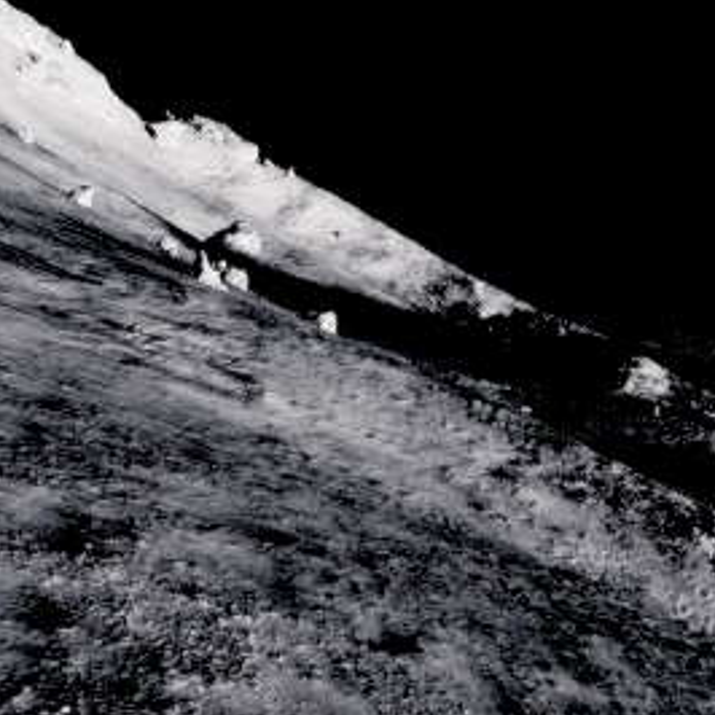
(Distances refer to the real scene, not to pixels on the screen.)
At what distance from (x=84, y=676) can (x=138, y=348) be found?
14.8 m

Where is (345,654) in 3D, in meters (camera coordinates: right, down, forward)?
(-0.15, 2.24, 7.13)

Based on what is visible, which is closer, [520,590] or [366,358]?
[520,590]

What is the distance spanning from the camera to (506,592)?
13186 mm

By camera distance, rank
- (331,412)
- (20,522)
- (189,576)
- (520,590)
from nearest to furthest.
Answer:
(20,522)
(189,576)
(520,590)
(331,412)

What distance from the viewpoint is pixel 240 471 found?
39.4ft

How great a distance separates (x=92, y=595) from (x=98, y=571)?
44cm

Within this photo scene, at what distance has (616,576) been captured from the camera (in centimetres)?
2098

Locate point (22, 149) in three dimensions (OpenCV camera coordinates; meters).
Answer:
(-29.09, -18.08, 69.79)

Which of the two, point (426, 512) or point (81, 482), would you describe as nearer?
point (81, 482)

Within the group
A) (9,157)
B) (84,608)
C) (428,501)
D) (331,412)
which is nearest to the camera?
(84,608)

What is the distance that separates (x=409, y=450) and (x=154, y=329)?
7.32m

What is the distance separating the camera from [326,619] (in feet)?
25.4

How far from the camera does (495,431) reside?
2974 cm

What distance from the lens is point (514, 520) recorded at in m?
21.4

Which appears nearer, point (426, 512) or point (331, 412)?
point (426, 512)

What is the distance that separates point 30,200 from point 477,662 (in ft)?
112

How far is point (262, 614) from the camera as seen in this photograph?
7.02 m

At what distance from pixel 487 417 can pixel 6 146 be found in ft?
169

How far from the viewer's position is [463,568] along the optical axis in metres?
13.3

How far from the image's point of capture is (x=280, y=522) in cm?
1033

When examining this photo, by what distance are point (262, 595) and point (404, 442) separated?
1638 centimetres

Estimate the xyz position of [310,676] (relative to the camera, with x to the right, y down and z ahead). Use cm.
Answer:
(-37, 214, 634)
